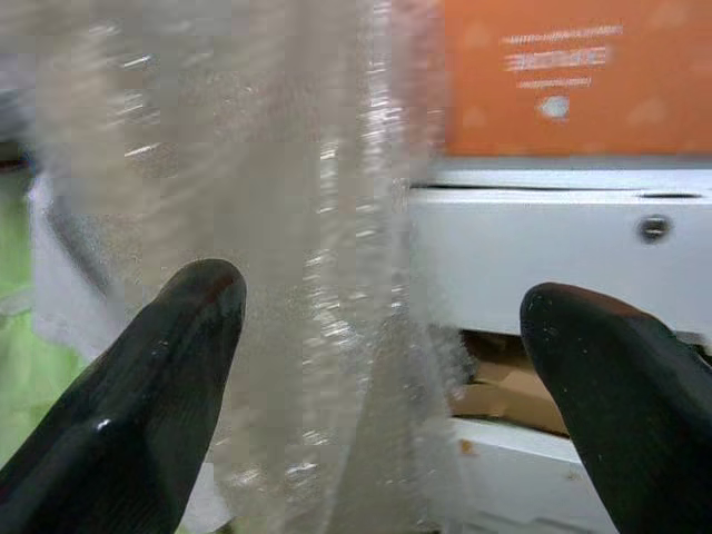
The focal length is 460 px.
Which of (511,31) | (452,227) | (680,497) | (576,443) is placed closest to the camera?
(680,497)

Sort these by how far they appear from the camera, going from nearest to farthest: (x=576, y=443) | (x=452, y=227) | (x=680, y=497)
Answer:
(x=680, y=497) < (x=576, y=443) < (x=452, y=227)

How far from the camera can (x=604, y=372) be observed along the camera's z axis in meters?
0.073

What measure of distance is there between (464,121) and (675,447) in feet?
1.117

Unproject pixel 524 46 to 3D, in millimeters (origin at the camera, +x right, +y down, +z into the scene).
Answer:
(119, -160, 325)

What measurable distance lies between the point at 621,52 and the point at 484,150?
4.43 inches

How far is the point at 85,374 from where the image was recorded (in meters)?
0.062

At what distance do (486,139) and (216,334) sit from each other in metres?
0.337

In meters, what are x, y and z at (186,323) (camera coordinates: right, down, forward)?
(-0.027, 0.009, 0.070)

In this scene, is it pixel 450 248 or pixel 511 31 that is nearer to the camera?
pixel 511 31

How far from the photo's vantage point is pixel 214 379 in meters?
0.082

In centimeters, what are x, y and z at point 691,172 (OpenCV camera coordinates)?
(24.3, -7.0, 33.1)

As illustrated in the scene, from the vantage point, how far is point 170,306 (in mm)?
74

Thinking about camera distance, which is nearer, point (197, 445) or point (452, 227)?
point (197, 445)

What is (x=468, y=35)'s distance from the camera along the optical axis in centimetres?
33.0

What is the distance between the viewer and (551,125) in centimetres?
34.8

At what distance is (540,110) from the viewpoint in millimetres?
344

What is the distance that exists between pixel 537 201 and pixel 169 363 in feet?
1.128

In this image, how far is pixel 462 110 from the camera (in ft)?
1.181

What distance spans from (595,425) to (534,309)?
2.8cm

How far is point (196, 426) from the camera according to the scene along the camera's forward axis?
0.243 feet

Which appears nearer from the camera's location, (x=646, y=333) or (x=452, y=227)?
(x=646, y=333)

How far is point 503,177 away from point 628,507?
33.9 centimetres
